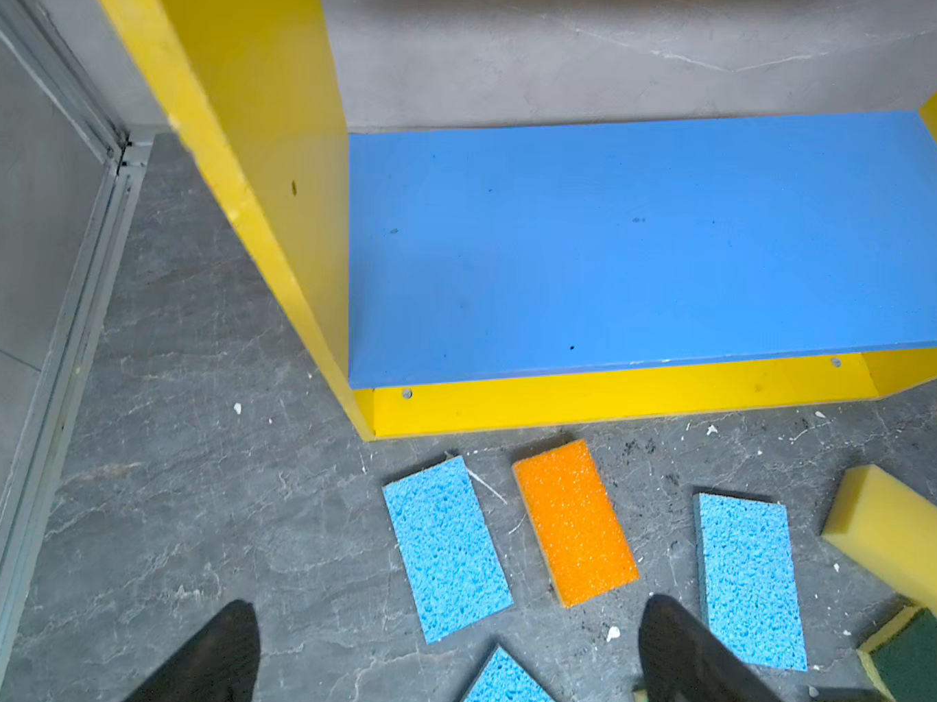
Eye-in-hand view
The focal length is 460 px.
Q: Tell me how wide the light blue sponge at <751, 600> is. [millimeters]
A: 80 mm
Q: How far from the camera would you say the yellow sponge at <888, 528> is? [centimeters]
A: 38.3 cm
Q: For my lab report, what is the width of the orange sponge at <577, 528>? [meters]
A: 0.068 m
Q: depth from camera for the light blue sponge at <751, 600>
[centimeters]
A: 37.5 cm
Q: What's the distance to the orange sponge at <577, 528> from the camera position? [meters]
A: 0.385 m
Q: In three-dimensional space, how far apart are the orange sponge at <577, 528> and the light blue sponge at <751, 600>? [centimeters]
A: 14.9 cm
